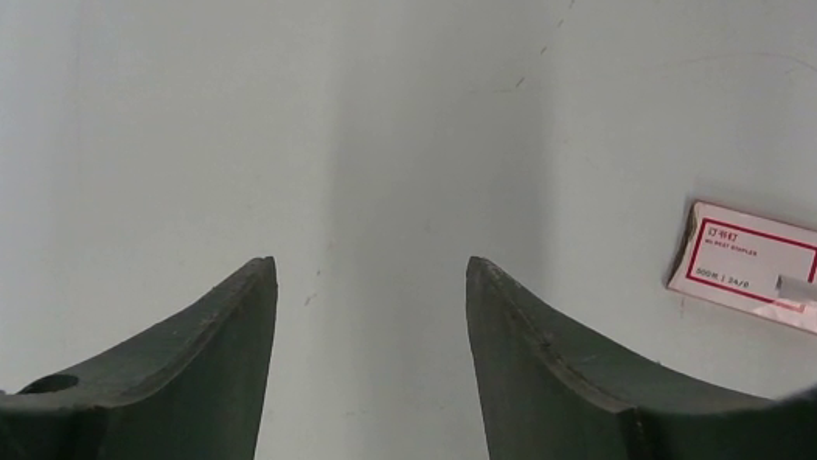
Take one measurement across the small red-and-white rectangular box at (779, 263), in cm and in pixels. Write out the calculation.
Real span ≈ 3.9 cm
Opposite edges: (763, 317), (791, 226)
Span in the image = √((791 − 763)² + (317 − 226)²) = 95 px
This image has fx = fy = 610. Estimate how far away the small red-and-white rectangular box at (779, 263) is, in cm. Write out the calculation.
Distance from the camera = focal length × real span ÷ span in the image = 610 × 3.9 ÷ 95 = 25.0 cm
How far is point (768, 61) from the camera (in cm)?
26.5
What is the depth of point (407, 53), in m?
0.329
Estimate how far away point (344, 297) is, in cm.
31.6
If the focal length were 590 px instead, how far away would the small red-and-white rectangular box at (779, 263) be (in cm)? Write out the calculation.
Distance from the camera = focal length × real span ÷ span in the image = 590 × 3.9 ÷ 95 = 24.2 cm
